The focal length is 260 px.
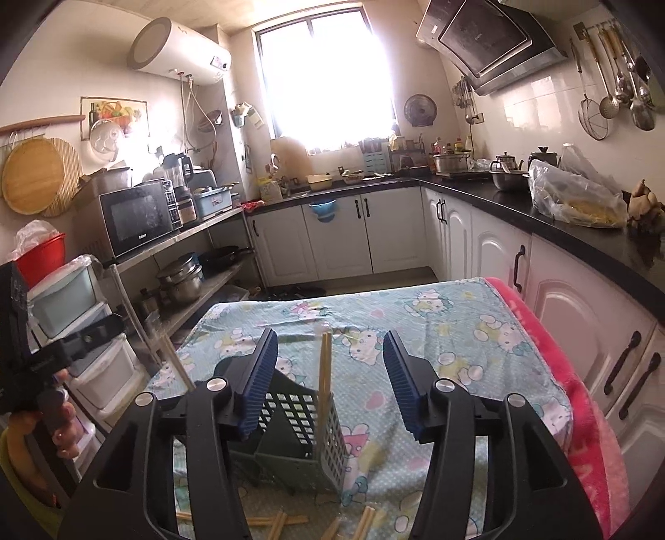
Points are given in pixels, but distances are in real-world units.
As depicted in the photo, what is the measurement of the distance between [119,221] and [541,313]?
1385 millimetres

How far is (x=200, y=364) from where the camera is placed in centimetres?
47.6

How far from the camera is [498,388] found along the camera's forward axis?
27.8 centimetres

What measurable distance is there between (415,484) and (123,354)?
3.372ft

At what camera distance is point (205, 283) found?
54.28 inches

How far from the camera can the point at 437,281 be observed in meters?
1.62

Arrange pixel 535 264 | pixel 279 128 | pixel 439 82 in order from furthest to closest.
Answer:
pixel 279 128 > pixel 439 82 > pixel 535 264

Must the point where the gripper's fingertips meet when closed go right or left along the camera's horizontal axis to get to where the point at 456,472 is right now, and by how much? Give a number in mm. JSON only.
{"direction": "right", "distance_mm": 29}

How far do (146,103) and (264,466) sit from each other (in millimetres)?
2015

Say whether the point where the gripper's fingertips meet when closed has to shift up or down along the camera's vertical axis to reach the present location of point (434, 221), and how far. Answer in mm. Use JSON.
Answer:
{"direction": "up", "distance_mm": 342}

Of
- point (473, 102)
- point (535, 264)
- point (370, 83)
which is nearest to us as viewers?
point (535, 264)

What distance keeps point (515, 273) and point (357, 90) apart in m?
2.14

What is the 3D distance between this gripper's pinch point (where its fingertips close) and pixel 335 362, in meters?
0.31

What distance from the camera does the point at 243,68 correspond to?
176.8cm

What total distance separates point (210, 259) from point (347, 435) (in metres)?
1.55

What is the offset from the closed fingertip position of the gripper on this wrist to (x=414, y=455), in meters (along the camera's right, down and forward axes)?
(0.097, 0.178, 0.102)

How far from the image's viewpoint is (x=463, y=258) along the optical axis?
100.5 cm

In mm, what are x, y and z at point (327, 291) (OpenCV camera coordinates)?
(-19, 135, 1895)

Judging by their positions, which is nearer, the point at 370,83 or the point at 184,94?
the point at 184,94

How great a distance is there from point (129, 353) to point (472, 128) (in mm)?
2499

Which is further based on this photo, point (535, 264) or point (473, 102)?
point (473, 102)

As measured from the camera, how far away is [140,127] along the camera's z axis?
1.10 metres

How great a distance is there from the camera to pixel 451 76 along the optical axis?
148.6cm

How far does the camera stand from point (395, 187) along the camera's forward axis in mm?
1585

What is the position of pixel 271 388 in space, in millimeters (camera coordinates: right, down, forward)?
(-59, 116, 234)

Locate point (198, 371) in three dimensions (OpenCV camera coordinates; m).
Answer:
(-0.274, 0.205, 0.451)

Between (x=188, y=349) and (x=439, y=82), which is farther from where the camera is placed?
(x=439, y=82)
